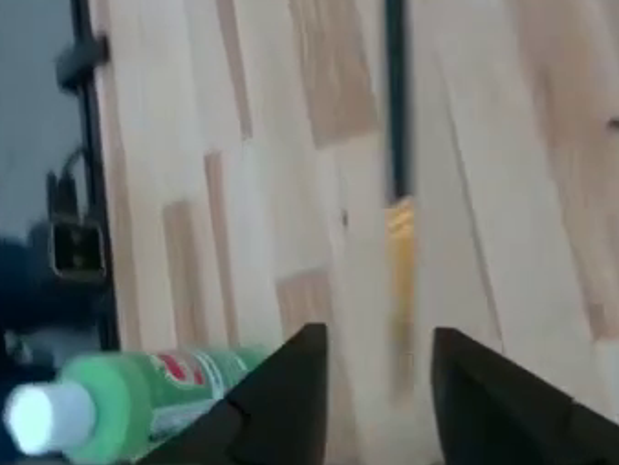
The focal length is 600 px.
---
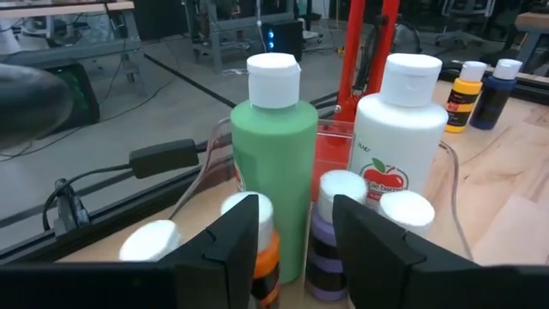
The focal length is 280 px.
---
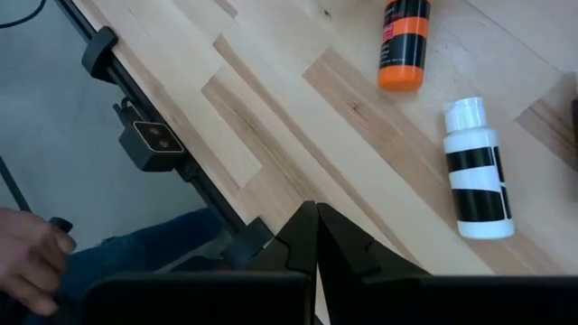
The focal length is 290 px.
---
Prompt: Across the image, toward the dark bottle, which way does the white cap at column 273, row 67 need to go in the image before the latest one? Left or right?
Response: Right.

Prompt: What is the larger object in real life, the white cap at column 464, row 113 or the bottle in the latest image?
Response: The bottle.

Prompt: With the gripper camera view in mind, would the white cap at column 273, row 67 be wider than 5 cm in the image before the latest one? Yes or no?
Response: No.

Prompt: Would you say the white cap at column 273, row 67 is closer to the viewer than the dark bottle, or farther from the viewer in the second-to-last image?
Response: Closer.

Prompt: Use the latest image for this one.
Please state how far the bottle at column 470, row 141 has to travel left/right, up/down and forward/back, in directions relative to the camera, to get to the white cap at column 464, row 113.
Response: Left 0.2 cm, up 2.0 cm and forward 0.4 cm.

